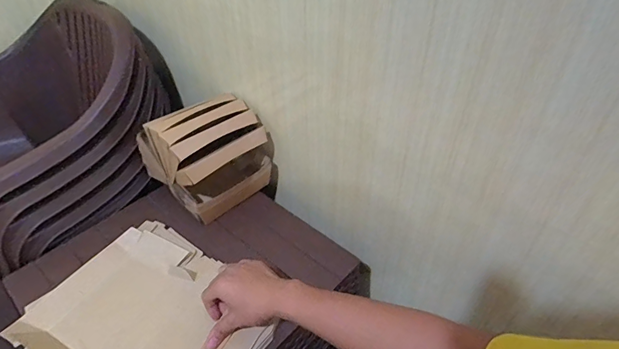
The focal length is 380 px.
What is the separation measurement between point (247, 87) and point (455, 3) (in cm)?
44.3

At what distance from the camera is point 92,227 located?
2.505 feet

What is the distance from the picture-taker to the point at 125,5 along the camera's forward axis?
0.92 meters

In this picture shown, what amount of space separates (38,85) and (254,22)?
724 mm

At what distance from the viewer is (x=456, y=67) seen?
46.1 cm

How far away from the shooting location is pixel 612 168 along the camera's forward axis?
1.305 feet

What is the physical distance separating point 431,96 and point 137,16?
2.456ft

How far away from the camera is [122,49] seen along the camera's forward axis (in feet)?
2.48

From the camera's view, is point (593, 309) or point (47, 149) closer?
point (593, 309)

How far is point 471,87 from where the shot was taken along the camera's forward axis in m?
0.46

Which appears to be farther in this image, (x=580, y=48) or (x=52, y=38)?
(x=52, y=38)

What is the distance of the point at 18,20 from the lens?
1093mm

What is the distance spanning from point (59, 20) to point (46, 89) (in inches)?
7.34

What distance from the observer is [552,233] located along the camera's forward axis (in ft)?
1.57

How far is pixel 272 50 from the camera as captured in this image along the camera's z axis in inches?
25.93

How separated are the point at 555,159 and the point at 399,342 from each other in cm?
27.4

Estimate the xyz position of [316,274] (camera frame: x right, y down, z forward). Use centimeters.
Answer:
(1.1, 16.9, 65.1)

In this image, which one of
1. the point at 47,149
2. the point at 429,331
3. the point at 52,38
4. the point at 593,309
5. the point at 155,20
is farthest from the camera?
the point at 52,38

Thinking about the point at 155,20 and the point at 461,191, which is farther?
the point at 155,20

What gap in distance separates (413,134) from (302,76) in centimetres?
21.9

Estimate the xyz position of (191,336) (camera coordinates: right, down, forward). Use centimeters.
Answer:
(-17.1, 23.4, 55.6)

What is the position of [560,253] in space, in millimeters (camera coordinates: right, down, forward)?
(318, 99, 484)

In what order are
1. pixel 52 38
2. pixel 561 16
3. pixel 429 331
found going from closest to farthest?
pixel 561 16
pixel 429 331
pixel 52 38
